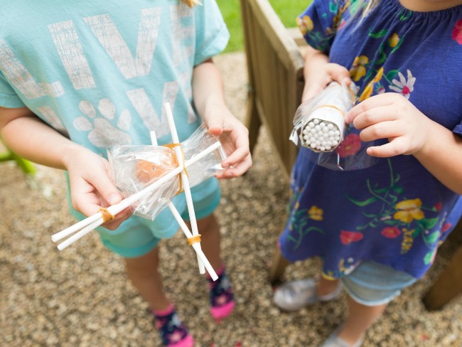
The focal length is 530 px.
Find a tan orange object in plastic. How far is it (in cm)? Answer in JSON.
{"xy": [154, 168], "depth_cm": 54.1}
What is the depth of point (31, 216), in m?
1.19
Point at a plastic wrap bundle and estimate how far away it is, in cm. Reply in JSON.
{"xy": [158, 166], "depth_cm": 54.2}
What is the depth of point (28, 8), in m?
0.53
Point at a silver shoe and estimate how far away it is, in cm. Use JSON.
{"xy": [301, 294], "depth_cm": 95.5}
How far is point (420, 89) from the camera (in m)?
0.53
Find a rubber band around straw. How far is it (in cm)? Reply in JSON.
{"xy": [184, 166], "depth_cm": 53.6}
